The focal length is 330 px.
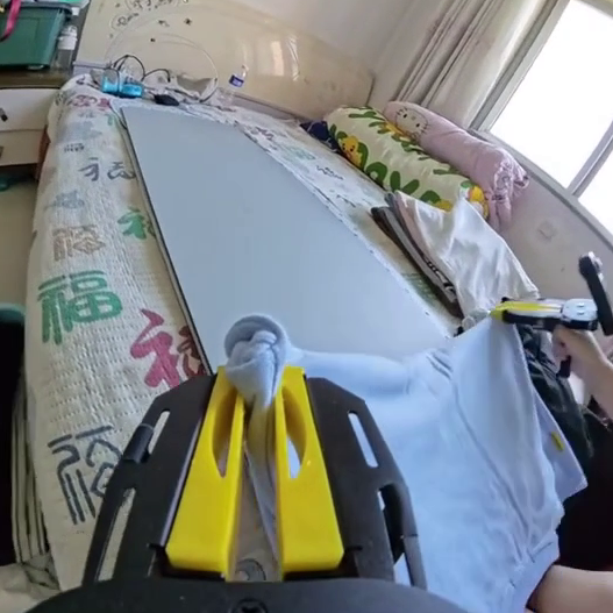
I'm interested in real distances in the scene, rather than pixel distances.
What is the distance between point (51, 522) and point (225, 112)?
5.370 feet

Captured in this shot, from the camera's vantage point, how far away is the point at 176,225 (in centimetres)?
45.0

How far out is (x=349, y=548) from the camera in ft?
0.18

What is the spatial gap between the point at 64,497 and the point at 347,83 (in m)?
2.68

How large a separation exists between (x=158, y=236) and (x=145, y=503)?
0.42 meters

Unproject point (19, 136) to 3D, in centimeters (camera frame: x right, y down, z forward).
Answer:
(-110.5, -75.5, 90.0)

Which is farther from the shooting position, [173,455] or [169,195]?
[169,195]

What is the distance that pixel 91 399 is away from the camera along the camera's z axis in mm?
219

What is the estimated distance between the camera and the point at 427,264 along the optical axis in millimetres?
777

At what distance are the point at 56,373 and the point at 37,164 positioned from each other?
55.05 inches

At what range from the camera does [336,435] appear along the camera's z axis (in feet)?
0.28

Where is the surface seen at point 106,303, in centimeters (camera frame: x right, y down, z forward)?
(-20.5, -0.9, 29.7)

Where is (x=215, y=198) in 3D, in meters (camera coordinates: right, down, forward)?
(-0.160, -0.202, 0.573)

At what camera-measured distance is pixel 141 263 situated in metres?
0.37

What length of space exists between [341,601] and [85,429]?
24.3cm

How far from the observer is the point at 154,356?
27.6 cm

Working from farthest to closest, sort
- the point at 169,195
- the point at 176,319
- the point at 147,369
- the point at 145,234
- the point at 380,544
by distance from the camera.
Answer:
the point at 169,195, the point at 145,234, the point at 176,319, the point at 147,369, the point at 380,544

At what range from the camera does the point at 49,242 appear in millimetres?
345

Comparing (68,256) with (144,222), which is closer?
(68,256)

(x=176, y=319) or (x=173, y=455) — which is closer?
(x=173, y=455)

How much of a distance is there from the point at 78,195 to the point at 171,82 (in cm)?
117.4

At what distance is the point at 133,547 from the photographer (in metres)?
0.05

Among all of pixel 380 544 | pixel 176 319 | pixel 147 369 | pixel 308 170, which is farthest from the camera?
pixel 308 170
